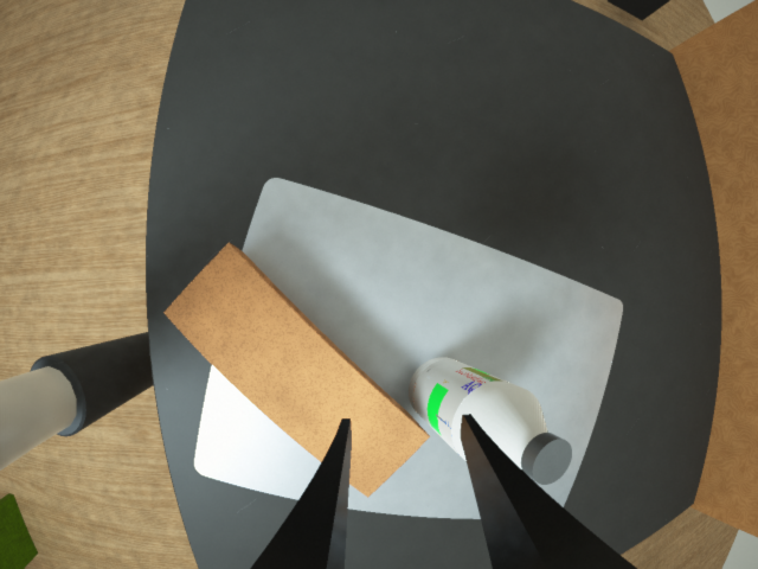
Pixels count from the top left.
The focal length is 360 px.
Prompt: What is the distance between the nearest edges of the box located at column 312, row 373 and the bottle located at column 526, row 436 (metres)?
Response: 0.007 m

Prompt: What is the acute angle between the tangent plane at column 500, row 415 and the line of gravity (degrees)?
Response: 29°

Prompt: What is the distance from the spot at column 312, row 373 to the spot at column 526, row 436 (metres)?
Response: 0.161 m

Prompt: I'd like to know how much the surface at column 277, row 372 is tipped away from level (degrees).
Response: 0°

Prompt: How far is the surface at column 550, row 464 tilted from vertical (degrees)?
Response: 90°

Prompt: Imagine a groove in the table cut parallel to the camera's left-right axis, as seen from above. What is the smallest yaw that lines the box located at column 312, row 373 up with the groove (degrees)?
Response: 45°

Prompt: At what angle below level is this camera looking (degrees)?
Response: 78°

